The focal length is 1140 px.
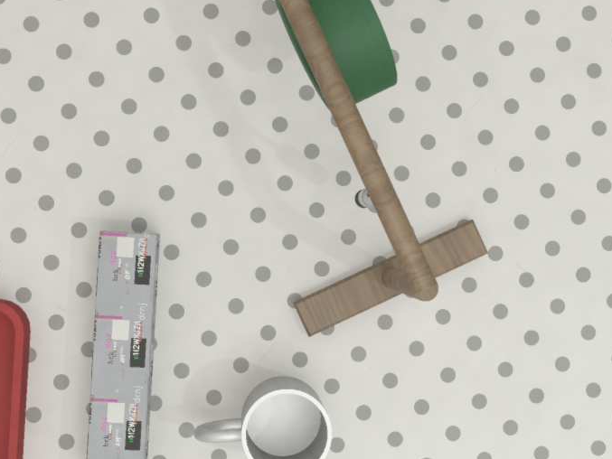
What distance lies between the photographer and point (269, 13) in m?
0.920

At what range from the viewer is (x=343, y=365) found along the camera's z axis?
3.027 feet

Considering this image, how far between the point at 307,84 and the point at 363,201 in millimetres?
150

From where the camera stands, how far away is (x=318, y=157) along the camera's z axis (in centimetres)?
92.2

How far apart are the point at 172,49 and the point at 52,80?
98 mm

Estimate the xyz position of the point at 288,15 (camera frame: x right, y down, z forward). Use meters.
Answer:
(-0.011, -0.139, 0.739)

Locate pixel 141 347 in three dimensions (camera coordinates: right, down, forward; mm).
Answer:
(-126, 90, 876)

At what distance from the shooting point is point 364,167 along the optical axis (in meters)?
0.738

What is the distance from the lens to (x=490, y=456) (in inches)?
36.60

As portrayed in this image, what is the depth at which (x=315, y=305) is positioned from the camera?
909mm

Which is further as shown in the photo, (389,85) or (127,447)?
(127,447)

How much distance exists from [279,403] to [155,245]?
163 mm

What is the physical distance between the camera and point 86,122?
2.988ft

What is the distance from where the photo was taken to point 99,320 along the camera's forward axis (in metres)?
0.874

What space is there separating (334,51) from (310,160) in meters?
0.178
